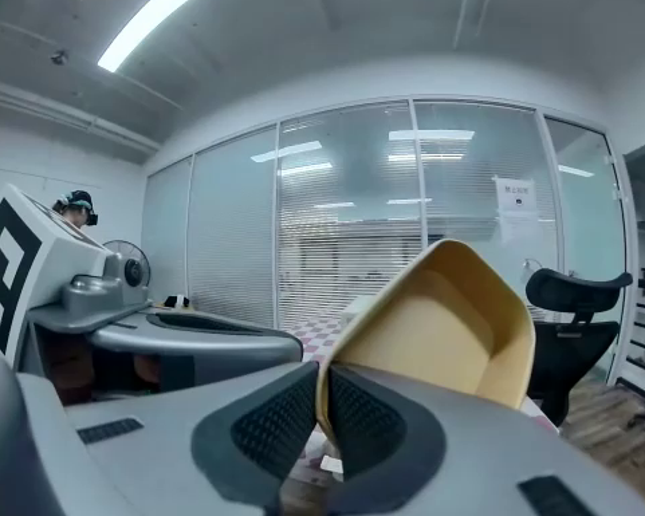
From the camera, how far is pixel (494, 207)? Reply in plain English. From where the picture was taken, pixel (494, 207) is about 1.05 m away.
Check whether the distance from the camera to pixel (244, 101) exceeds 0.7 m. yes
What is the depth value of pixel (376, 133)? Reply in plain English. Pixel (376, 133) sits 1.31 m from the camera.
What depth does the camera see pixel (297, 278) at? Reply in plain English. The distance from the camera to pixel (297, 278) is 1.47 m.
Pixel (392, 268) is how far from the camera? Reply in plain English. From the viewpoint of this photo, pixel (392, 268) is 1.26 m away.
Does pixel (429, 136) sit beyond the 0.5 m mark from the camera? yes
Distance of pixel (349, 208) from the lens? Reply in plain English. The camera depth at pixel (349, 208) is 1.36 m.
